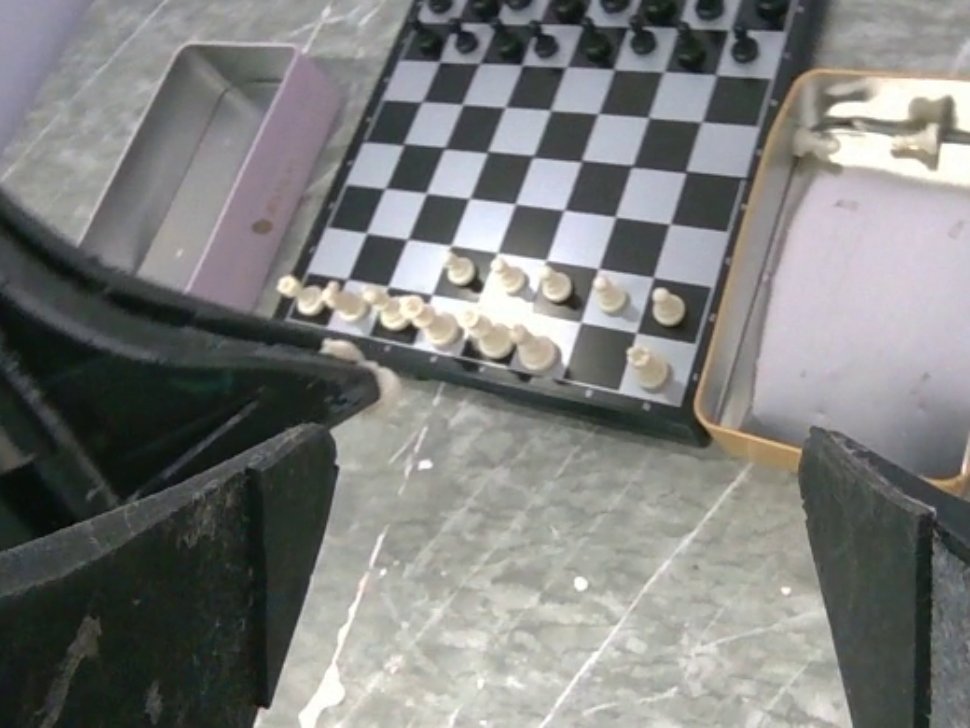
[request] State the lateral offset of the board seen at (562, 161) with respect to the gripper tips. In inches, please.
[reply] 0.6 in left.
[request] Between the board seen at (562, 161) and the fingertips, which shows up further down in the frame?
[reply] The fingertips.
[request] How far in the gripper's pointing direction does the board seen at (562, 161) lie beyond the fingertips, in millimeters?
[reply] 304 mm.
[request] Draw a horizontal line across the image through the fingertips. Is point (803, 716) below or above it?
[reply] Below.
